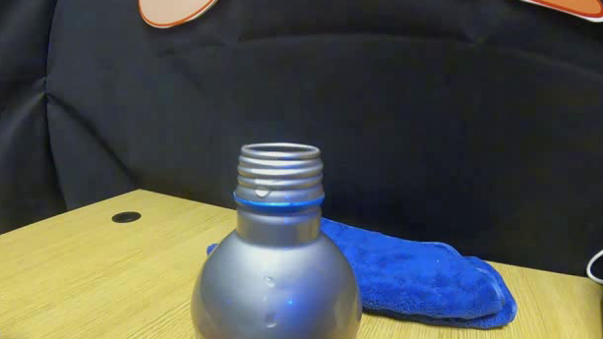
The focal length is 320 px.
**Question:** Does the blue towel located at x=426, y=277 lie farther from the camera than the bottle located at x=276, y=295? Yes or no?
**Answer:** yes

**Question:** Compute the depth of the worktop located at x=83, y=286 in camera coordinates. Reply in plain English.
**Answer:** The worktop located at x=83, y=286 sits 26.6 cm from the camera.

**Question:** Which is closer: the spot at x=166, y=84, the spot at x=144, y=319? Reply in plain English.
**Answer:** Between the spot at x=166, y=84 and the spot at x=144, y=319, the one more in the foreground is the spot at x=144, y=319.

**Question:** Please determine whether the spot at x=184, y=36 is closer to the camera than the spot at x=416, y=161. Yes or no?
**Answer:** no

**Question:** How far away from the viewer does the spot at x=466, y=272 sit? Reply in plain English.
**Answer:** Seen from the camera, the spot at x=466, y=272 lies at a depth of 27.2 cm.

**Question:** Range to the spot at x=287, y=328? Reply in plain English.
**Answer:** Relative to the camera, the spot at x=287, y=328 sits at a depth of 7.9 cm.

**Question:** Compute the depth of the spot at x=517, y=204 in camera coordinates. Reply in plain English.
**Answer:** The spot at x=517, y=204 sits 29.8 cm from the camera.

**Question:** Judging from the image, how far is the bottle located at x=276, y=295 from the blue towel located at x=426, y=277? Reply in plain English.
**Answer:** The bottle located at x=276, y=295 and the blue towel located at x=426, y=277 are 24.7 cm apart.

